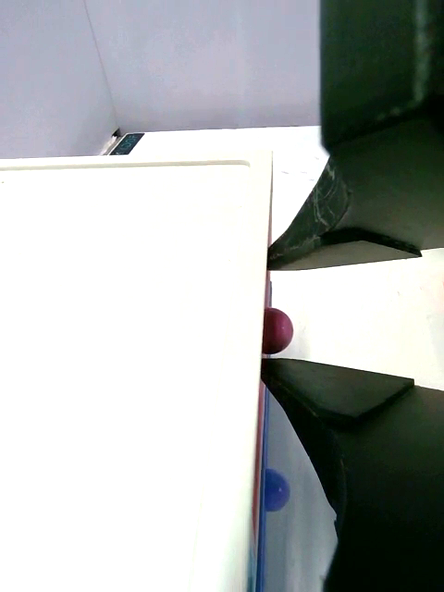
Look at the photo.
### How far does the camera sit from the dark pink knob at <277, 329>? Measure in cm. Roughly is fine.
Approx. 15 cm

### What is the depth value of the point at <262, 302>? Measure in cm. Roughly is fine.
Approx. 11 cm

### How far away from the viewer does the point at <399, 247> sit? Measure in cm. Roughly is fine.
Approx. 9 cm

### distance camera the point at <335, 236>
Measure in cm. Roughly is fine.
Approx. 8 cm

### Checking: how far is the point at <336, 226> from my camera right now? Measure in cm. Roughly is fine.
Approx. 7 cm

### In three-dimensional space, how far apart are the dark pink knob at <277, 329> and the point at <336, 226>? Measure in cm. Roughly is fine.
Approx. 8 cm

